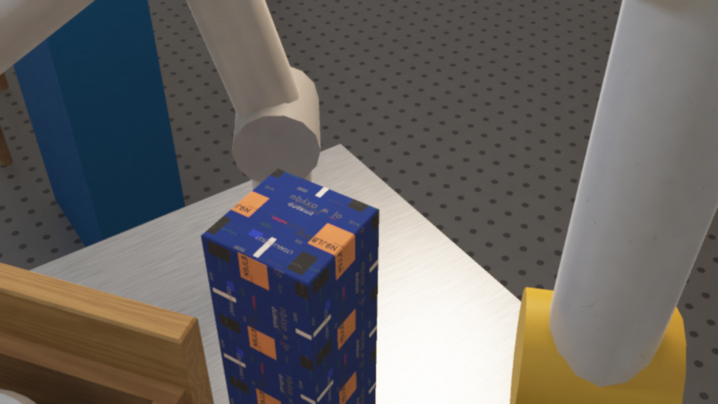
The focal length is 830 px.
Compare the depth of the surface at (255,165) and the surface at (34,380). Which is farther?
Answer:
The surface at (255,165)
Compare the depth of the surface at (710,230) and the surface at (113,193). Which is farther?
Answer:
The surface at (710,230)
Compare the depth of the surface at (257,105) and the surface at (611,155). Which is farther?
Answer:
The surface at (257,105)
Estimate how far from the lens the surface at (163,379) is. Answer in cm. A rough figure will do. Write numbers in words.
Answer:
Twenty-nine centimetres
